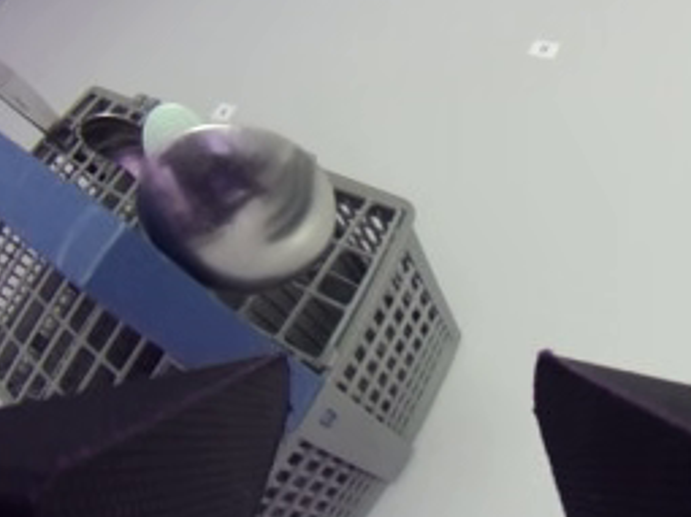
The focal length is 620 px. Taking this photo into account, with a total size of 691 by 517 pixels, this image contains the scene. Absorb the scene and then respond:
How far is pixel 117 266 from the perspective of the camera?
0.118 meters

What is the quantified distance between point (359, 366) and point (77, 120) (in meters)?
0.204

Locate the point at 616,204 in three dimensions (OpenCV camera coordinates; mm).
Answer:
(144, -28, 305)

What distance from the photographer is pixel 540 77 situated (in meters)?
0.363

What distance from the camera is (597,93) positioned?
1.121 feet

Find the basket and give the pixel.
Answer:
(120,336)

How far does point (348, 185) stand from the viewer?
0.701 feet

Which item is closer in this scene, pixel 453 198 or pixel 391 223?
pixel 391 223

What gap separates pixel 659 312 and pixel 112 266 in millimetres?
250

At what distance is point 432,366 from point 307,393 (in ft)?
0.352

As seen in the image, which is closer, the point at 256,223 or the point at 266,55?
the point at 256,223

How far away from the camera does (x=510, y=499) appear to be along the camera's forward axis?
0.839 feet

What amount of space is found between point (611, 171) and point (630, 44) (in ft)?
0.344

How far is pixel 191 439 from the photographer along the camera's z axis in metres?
0.078

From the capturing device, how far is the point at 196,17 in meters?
0.534

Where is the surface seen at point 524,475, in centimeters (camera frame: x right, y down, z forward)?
(7.8, 10.0, 25.9)

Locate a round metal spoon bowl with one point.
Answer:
(242, 196)

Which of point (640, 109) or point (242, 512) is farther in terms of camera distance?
point (640, 109)

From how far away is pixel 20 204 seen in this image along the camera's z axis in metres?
0.123
